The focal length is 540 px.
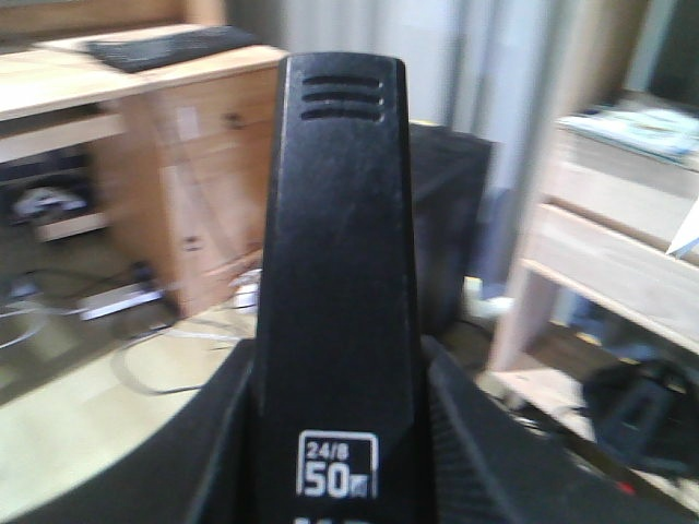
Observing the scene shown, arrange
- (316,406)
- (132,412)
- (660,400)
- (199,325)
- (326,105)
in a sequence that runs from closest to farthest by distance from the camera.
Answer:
(316,406)
(326,105)
(660,400)
(132,412)
(199,325)

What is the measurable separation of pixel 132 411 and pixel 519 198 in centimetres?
118.3

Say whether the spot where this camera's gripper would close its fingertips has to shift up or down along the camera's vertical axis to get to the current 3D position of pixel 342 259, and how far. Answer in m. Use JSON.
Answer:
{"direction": "up", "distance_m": 0.026}

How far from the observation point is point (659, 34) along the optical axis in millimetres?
1126

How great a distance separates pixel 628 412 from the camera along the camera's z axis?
1129 mm

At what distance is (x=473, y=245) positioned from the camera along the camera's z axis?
5.049 feet

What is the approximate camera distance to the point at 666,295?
982 mm

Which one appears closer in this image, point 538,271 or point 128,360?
point 538,271

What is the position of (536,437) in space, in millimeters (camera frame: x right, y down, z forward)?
(30, 30, 81)

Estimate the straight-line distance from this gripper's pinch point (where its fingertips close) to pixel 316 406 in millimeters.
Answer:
26

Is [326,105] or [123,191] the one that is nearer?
[326,105]

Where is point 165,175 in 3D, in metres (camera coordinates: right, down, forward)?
(-0.436, -0.163, 1.392)

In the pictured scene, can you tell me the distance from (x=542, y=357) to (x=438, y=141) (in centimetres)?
63.0

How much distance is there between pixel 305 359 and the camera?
0.323ft

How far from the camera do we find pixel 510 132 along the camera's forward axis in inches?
59.19

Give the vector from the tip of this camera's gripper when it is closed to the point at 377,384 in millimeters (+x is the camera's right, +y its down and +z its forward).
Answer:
(7, -4, -24)

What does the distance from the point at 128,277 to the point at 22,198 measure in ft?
1.738

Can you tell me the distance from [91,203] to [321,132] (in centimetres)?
206.2

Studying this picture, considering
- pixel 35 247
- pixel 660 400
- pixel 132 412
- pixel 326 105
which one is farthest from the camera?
pixel 35 247

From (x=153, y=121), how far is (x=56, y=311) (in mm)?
730

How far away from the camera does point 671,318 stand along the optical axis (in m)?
0.991

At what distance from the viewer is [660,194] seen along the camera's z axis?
3.022ft

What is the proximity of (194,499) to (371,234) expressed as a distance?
60 mm

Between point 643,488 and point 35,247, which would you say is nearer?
point 643,488

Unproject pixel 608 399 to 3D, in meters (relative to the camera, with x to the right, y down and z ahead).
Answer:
(0.601, 0.352, 1.189)

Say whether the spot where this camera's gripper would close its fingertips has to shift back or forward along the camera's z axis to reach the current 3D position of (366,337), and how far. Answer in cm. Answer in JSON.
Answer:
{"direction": "back", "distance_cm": 2.0}

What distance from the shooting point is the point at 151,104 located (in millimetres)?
1280
